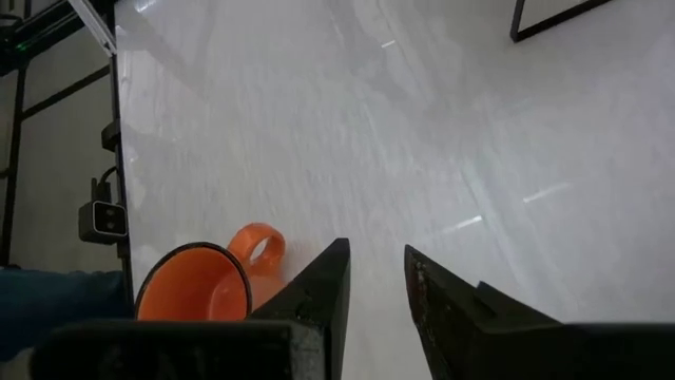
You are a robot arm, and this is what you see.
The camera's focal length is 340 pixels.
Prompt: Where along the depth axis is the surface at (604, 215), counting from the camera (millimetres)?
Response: roughly 287 mm

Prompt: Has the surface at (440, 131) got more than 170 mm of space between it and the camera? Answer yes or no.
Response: yes

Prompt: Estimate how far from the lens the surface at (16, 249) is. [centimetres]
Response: roughly 179.9 cm

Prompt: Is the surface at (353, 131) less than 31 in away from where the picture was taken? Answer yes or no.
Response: yes

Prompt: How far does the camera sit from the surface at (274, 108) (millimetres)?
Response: roughly 430 mm

